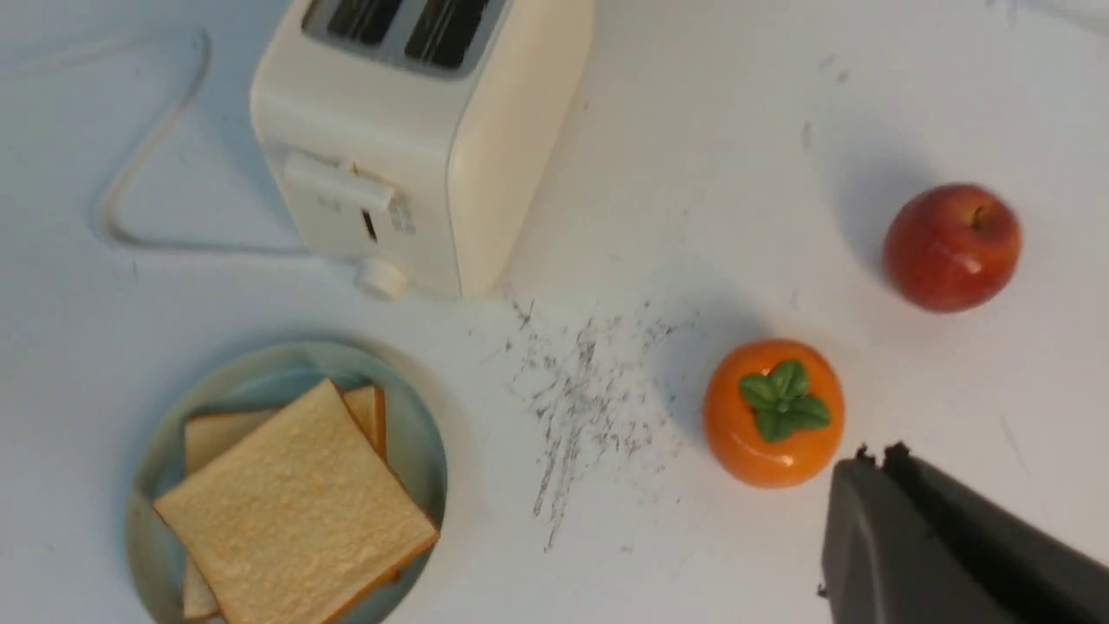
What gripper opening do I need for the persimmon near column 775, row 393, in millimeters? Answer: 79 mm
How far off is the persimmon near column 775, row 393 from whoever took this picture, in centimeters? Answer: 45.8 cm
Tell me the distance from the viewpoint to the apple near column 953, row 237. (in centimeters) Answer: 47.9 cm
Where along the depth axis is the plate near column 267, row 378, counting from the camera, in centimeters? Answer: 52.2 cm
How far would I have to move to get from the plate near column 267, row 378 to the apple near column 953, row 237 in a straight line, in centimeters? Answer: 44.4 cm
